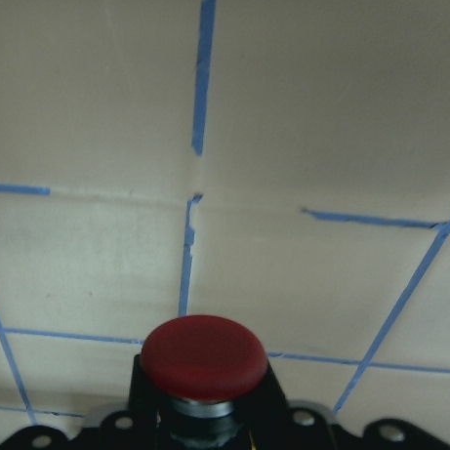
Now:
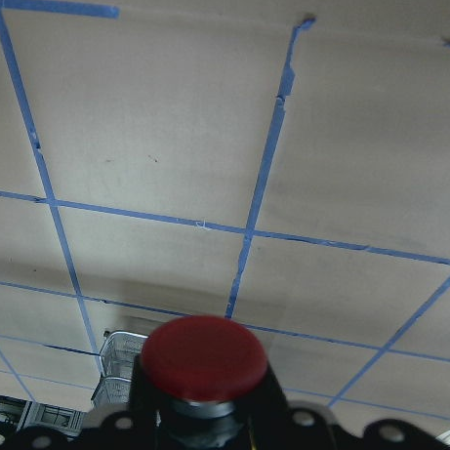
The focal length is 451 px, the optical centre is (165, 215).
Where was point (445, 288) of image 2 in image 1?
[353, 383]
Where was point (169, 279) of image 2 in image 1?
[113, 390]
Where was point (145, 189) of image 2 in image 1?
[84, 317]
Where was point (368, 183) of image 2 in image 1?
[269, 305]
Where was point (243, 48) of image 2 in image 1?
[151, 214]
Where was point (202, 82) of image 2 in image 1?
[122, 237]
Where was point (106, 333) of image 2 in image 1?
hidden
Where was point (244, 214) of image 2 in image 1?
hidden
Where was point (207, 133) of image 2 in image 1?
[131, 273]
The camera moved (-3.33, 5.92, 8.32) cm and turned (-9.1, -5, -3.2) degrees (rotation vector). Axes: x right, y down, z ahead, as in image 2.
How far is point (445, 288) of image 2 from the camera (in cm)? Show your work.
Match in image 1: (353, 383)
Lens distortion: small
With the camera's turn undone = (353, 383) rotated by (9.1, 5, 3.2) degrees = (383, 321)
Disparity in x = 383 − 445 = -62 px
Pixels from centre = 383 − 165 = 218 px
Depth = (focal length × move right − pixels from centre × move ahead) ÷ disparity = (451 × (-3.33) − 218 × 8.32) ÷ (-62) = (-1501.83 − 1813.76) ÷ (-62) = -3315.59 ÷ (-62) = 53.5 cm
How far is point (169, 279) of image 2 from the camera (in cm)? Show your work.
Match in image 1: (113, 390)
Lens distortion: small
With the camera's turn undone = (113, 390) rotated by (9.1, 5, 3.2) degrees = (147, 309)
Disparity in y = 309 − 279 = 30 px
Pixels from centre = 309 − 215 = 94 px
Depth = (focal length × move down − pixels from centre × move ahead) ÷ disparity = (451 × 5.92 − 94 × 8.32) ÷ 30 = (2669.92 − 782.08) ÷ 30 = 1887.84 ÷ 30 = 62.9 cm
